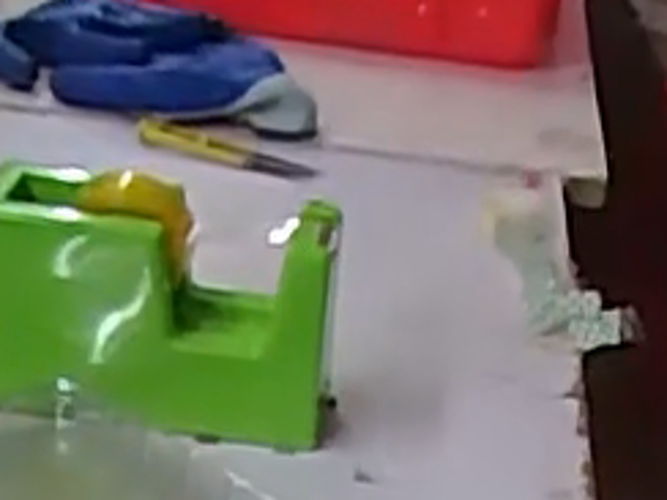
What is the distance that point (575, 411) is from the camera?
627 mm

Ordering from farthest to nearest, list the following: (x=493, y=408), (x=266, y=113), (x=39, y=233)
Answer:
(x=266, y=113) → (x=493, y=408) → (x=39, y=233)

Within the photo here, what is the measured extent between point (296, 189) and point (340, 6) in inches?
10.64

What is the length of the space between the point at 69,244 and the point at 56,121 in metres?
0.34

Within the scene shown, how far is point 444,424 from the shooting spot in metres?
0.60

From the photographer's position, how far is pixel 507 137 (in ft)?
3.15

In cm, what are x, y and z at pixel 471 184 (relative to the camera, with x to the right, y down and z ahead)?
(7.4, -3.5, 88.2)

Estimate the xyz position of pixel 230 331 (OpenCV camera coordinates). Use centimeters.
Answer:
(-3.7, 3.0, 60.1)

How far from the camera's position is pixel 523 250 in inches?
31.50

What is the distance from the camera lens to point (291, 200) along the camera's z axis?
2.821ft

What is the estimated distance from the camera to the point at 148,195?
1.866 feet

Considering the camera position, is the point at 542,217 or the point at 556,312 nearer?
the point at 556,312

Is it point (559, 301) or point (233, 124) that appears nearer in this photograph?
point (559, 301)

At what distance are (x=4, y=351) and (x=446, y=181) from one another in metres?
0.35

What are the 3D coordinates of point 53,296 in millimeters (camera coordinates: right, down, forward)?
(-99, 16, 585)

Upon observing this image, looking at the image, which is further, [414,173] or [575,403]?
[414,173]

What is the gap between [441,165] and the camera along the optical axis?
2.890ft

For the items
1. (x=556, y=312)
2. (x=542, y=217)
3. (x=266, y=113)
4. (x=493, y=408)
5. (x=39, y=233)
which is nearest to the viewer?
(x=39, y=233)

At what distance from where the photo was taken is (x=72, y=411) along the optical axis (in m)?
0.57

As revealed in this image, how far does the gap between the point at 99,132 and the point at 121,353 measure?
31.3 centimetres

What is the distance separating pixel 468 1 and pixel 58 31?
0.935 ft

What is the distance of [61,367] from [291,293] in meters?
0.09

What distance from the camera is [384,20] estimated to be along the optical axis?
110.1 centimetres
